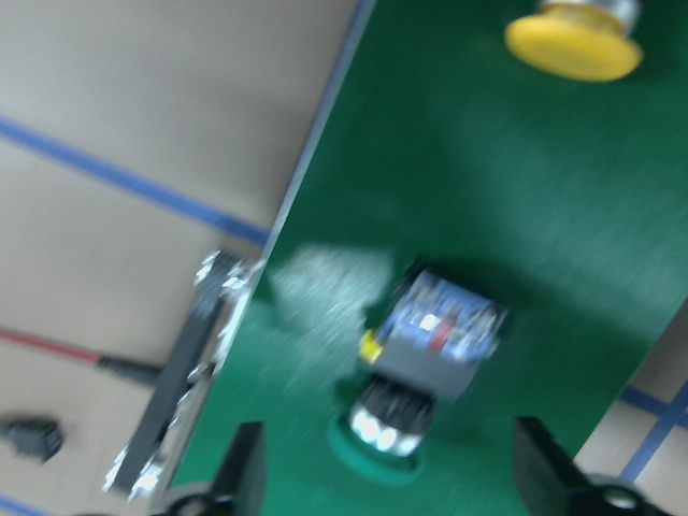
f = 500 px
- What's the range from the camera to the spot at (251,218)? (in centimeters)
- 26.3 centimeters from the camera.
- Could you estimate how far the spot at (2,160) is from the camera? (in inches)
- Roughly 10.4 inches from the viewpoint.
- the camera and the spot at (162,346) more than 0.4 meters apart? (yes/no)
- no
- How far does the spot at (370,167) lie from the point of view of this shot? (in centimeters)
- Somewhere near 18.1 centimeters.
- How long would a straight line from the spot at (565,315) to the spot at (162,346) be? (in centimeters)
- Estimated: 21.4 centimeters.
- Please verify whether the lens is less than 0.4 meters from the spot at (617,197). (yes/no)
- yes
